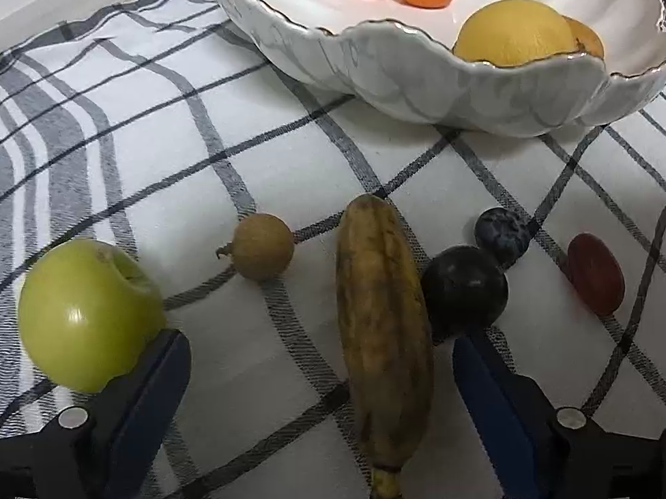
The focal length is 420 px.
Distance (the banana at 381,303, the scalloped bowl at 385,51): 79 mm
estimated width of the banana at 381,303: 24 mm
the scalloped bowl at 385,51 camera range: 128 mm
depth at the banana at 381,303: 111 mm
